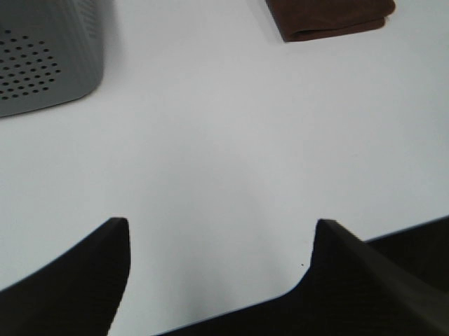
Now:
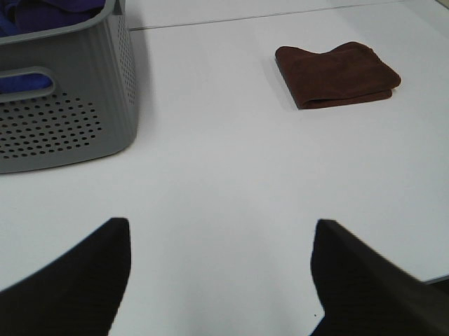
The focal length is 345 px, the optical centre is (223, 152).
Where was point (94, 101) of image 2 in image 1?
[46, 39]
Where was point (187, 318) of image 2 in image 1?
[172, 274]
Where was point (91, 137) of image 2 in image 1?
[48, 81]
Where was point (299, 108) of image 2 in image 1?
[285, 40]
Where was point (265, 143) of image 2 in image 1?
[248, 83]
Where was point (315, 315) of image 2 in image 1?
[302, 264]
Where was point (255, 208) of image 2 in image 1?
[239, 156]
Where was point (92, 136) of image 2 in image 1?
[50, 79]
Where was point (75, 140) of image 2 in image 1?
[29, 85]
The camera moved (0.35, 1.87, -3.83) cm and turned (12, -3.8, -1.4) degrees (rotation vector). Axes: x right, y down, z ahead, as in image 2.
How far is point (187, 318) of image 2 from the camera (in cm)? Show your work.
In image 1: (172, 274)
Lens distortion: small
Without the rotation = (172, 274) rotated by (-12, 3.8, 1.4) degrees = (187, 361)
Shift in y = 361 - 318 = 43 px
Pixels from centre = 361 - 152 = 209 px
Depth = (focal length * move down - pixels from centre * move ahead) / shift = (345 * 1.87 - 209 * (-3.83)) / 43 = (645.15 - (-800.47)) / 43 = 1445.62 / 43 = 33.6 cm
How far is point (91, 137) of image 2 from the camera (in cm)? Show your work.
In image 1: (48, 81)
Lens distortion: small
Without the rotation = (48, 81) rotated by (-12, 3.8, 1.4) degrees = (80, 152)
Shift in y = 152 - 137 = 15 px
Pixels from centre = 152 - 152 = 0 px
Depth = (focal length * move down - pixels from centre * move ahead) / shift = (345 * 1.87 - 0 * (-3.83)) / 15 = (645.15 - 0) / 15 = 645.15 / 15 = 43.0 cm
